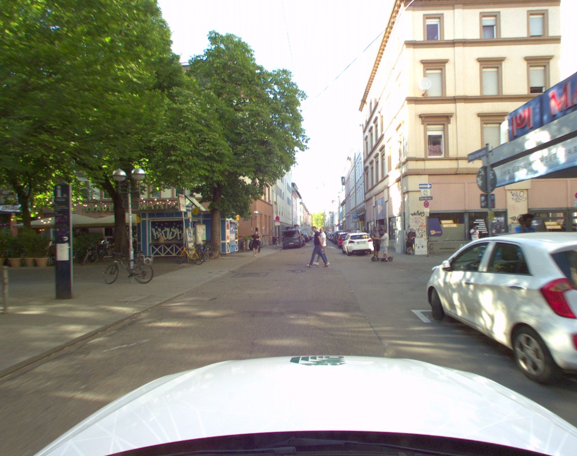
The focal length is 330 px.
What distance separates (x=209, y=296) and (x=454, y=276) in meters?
5.64

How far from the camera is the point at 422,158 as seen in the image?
19.9 metres

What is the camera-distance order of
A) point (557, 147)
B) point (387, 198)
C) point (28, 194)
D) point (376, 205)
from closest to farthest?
point (557, 147) < point (28, 194) < point (387, 198) < point (376, 205)

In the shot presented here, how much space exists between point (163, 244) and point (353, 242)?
12311mm

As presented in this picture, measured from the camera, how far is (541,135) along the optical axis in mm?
5647

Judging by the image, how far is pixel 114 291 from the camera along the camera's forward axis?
31.5ft

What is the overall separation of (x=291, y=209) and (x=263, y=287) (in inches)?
2488

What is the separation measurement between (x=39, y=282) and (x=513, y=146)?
598 inches

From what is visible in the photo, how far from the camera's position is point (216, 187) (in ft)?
65.5

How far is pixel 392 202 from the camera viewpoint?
79.9ft

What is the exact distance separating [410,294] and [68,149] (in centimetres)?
818

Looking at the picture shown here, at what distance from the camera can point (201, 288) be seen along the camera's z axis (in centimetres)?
972

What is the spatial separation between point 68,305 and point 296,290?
5.20 m

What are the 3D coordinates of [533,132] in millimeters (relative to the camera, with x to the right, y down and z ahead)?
(4641, -1784, 5879)

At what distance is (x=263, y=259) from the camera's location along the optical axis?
1929cm

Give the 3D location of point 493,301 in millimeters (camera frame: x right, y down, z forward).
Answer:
(2483, 869, 3762)

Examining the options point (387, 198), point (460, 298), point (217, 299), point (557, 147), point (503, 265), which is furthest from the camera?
point (387, 198)

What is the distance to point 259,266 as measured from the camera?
610 inches

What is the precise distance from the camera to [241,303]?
23.5 ft

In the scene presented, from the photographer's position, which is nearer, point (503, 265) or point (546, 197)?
point (503, 265)

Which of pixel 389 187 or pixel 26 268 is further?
pixel 389 187

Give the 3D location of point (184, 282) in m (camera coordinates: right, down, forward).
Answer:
(-3.40, 1.78, 11.17)
